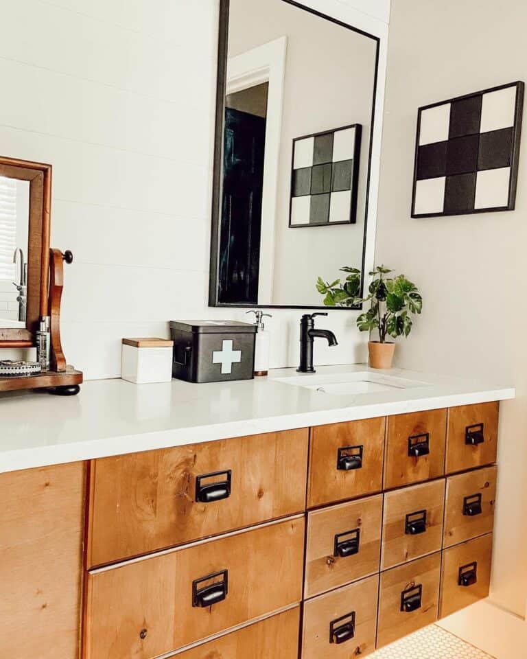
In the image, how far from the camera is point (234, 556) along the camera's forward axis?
4.33 feet

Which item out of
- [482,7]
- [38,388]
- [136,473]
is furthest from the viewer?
[482,7]

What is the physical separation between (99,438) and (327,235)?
1.31 m

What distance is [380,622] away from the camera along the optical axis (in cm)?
165

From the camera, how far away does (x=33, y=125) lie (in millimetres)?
1546

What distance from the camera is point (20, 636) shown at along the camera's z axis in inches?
41.5

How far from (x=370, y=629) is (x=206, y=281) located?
109 cm

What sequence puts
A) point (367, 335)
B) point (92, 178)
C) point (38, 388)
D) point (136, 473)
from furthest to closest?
point (367, 335) → point (92, 178) → point (38, 388) → point (136, 473)

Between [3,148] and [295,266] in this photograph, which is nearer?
[3,148]

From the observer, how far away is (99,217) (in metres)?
1.67

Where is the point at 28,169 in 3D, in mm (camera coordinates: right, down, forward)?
(-563, -384, 1463)

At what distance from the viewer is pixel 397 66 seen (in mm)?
2262

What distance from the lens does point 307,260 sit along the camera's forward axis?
6.95ft

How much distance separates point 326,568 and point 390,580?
273mm

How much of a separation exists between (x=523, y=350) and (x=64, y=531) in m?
1.43

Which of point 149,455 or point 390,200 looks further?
point 390,200

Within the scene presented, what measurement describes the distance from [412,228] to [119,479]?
1.49 metres

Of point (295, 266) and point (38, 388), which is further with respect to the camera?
point (295, 266)

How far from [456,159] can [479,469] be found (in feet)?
3.33

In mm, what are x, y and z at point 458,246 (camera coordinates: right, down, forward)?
(657, -278, 2057)

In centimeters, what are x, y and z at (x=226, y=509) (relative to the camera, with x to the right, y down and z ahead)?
(-8, 38, 130)

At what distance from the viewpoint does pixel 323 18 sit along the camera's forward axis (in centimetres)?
211

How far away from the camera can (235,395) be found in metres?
1.55
